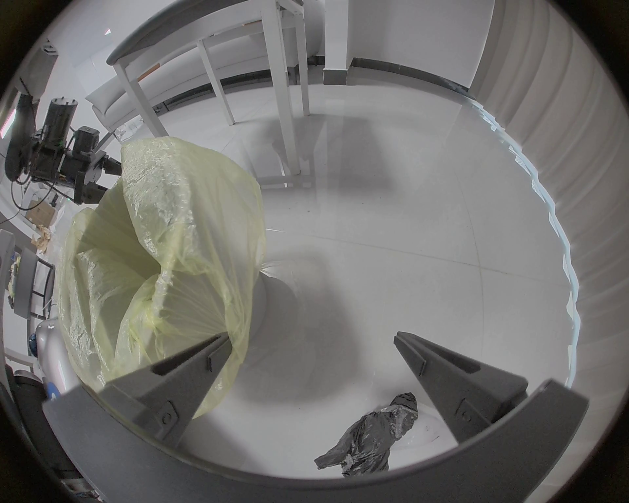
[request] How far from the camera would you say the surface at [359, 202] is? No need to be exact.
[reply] About 38 centimeters.
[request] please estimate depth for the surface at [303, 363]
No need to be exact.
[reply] About 26 centimeters.
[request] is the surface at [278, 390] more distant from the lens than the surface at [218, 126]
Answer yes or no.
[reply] No.
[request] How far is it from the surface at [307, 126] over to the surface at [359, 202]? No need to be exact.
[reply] About 40 centimeters.
